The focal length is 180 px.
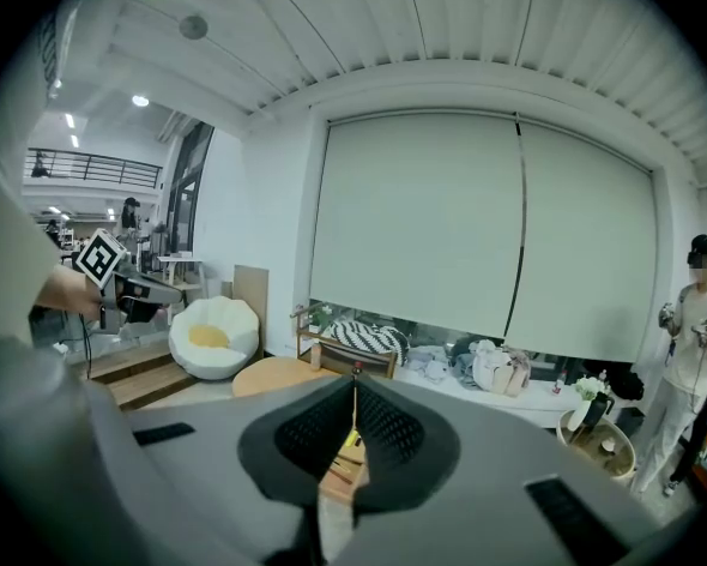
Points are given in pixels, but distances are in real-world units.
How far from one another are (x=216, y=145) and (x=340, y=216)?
112.67 inches

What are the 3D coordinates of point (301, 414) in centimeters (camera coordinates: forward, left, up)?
(6.5, 2.2, -5.5)

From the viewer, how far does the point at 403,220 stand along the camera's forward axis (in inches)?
53.86

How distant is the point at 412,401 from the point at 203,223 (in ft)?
11.51

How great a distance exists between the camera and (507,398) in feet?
3.06

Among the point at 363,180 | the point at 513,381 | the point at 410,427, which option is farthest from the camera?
the point at 363,180

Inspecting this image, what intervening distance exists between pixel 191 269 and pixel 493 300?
3187 millimetres

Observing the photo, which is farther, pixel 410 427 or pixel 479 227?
pixel 479 227

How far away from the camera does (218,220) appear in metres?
2.15

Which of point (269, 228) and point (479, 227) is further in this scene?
point (269, 228)

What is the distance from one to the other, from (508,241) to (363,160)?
1.36 metres

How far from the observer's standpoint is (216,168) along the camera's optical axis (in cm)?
218.9

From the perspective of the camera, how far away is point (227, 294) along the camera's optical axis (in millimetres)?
2073

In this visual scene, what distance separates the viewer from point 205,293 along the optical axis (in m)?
1.95

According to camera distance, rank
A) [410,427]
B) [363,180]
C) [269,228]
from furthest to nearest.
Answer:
[269,228] > [363,180] > [410,427]

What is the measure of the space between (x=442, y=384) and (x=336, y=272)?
1.27 metres

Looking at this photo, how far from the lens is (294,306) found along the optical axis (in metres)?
1.66

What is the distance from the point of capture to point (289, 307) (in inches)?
65.17

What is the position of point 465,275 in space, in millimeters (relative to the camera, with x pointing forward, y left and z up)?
(1212, -823, 62)

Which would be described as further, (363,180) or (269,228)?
(269,228)

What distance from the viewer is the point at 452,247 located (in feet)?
4.05

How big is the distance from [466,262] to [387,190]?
2.764 ft

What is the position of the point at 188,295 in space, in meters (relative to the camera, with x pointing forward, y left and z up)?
(2.104, 2.370, -0.161)
